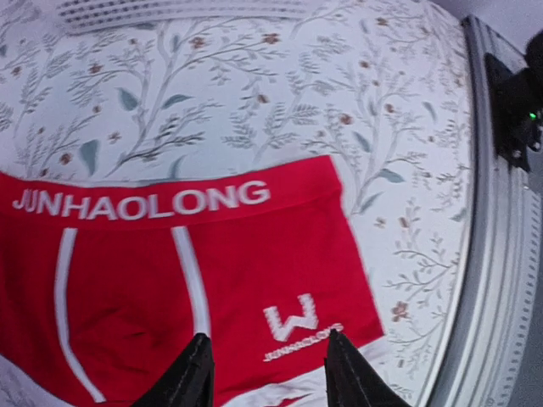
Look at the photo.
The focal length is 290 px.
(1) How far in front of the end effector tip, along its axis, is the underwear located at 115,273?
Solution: Still 82 mm.
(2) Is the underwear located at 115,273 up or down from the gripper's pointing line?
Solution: Go down.
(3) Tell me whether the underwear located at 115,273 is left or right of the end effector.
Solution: Left, as far as I can tell.
